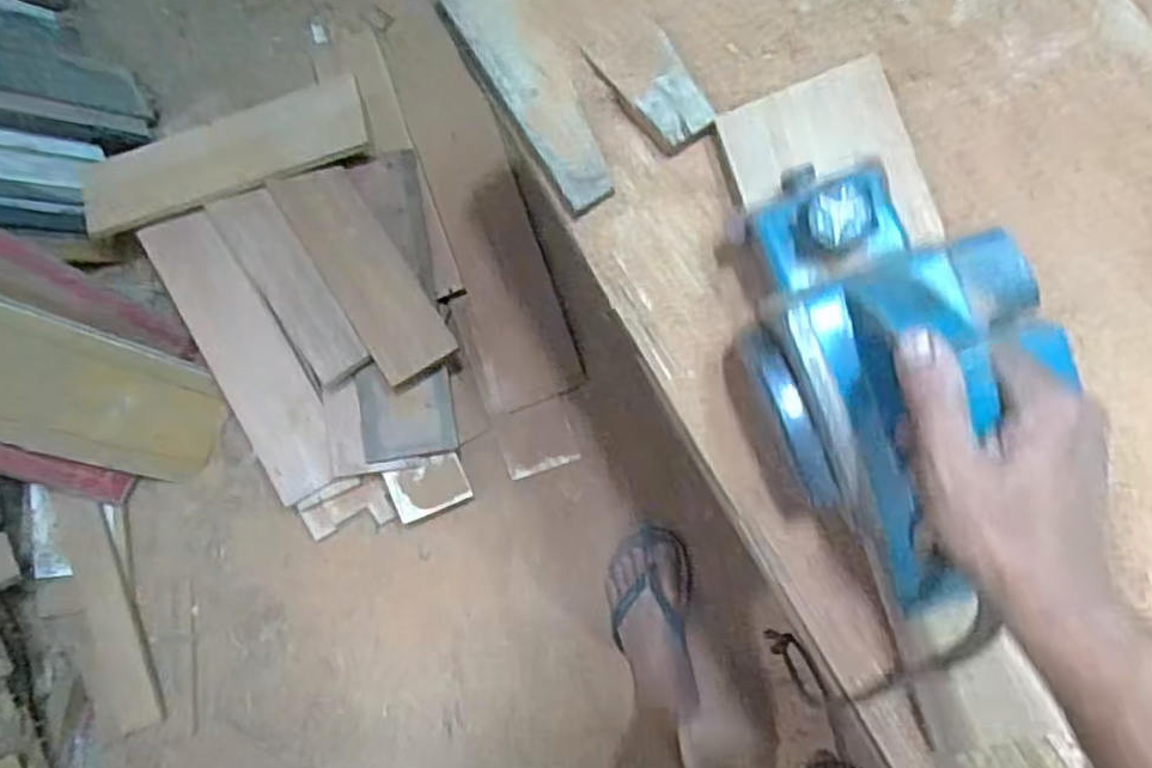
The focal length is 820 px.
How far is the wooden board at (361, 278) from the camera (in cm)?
112.1
